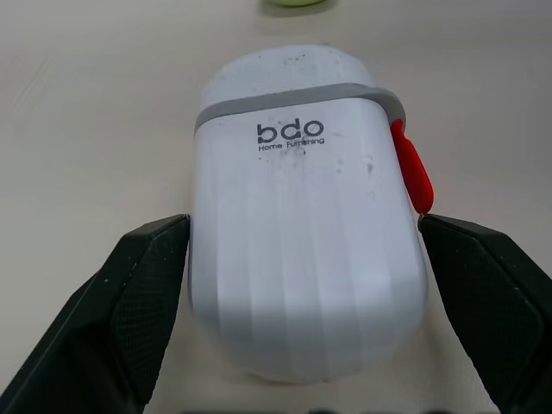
Please estimate how far the spot at (196, 150) lies from the spot at (226, 302). Measure in millimetres. A rough figure will do.

approximately 51 mm

Estimate depth: the spot at (40, 92). Measure in millimetres. A rough figure will do.

approximately 197 mm

Tell me the distance from the viewpoint to the spot at (405, 235). Measure in millimetres. A rough figure will do.

approximately 82 mm

